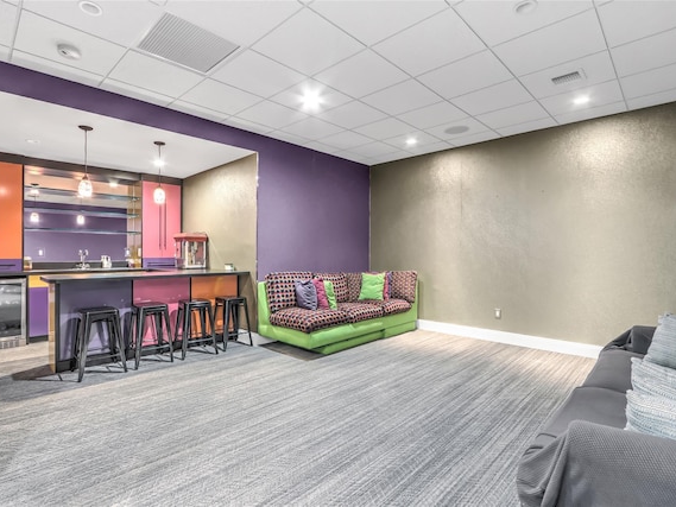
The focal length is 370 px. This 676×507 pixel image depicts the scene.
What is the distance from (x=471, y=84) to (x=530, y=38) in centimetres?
79

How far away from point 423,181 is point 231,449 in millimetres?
5064

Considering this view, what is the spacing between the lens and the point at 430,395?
328 centimetres

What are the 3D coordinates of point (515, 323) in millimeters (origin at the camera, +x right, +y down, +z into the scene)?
(2487, 987, 5217)

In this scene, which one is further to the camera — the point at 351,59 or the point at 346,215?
the point at 346,215

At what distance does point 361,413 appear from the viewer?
290 cm

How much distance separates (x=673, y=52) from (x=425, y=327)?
4.39 metres

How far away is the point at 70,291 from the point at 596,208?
20.3ft

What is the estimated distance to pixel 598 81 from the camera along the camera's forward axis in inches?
142

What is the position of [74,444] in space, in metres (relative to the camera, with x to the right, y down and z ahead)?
(-1.75, 1.27, 2.38)

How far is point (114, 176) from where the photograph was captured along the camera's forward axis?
6275 mm

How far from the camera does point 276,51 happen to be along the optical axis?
303 cm

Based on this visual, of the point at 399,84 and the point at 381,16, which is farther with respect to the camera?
the point at 399,84

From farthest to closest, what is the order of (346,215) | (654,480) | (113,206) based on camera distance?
(113,206) > (346,215) > (654,480)

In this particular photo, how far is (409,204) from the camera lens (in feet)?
20.9

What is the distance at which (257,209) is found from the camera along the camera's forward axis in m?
5.12

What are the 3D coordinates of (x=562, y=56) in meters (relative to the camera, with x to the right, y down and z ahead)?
(1.91, -1.68, 3.16)

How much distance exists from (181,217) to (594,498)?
713 centimetres

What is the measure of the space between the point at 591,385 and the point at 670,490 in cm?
160

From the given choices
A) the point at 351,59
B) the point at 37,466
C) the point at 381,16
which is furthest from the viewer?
the point at 351,59

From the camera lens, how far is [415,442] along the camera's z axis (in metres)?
2.48

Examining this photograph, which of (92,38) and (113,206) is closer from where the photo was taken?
(92,38)

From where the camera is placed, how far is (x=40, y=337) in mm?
5213
